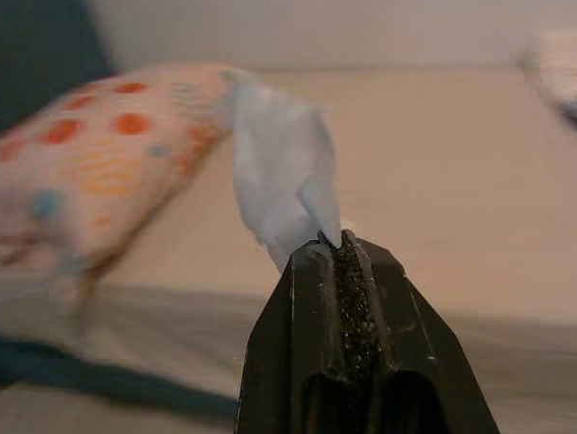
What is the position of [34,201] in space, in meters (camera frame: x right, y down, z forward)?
(-0.378, -0.024, 0.584)

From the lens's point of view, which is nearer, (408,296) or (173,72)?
(408,296)

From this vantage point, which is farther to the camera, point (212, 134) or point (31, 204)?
point (212, 134)

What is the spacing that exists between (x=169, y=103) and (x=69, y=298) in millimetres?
406

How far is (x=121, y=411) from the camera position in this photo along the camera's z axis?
2.886 ft

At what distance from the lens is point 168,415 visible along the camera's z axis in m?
0.86

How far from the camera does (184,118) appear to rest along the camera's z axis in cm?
77.7

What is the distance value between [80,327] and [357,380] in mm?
715

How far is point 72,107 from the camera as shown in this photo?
2.433 ft

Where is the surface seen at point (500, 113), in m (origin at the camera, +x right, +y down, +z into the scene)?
(0.480, -0.233, 0.870)

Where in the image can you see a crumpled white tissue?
(280, 173)

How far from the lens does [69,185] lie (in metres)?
0.58

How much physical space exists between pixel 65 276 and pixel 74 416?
19.84 inches

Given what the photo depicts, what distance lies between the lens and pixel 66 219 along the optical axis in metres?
0.56

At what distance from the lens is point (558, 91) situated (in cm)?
86.7

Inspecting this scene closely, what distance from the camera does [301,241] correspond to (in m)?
0.11

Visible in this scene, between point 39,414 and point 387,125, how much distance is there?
3.361 ft

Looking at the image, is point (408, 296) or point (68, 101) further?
point (68, 101)
